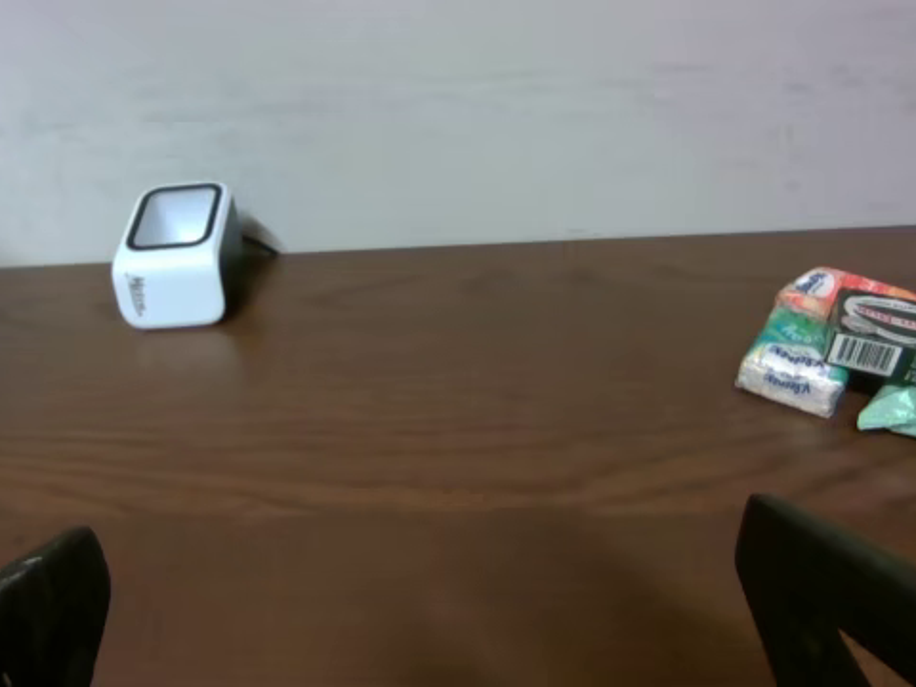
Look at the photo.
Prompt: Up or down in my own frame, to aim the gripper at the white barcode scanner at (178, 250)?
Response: down

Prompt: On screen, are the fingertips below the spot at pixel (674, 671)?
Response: no

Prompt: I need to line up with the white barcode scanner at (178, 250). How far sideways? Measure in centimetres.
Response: left 18.1cm

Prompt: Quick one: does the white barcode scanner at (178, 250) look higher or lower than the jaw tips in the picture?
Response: higher

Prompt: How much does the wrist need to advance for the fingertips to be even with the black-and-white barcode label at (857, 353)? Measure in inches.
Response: 9.5in

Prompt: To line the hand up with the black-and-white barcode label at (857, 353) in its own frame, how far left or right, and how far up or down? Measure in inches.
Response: right 10.0in, down 3.1in

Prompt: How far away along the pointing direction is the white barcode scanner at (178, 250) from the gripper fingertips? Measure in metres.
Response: 0.399m

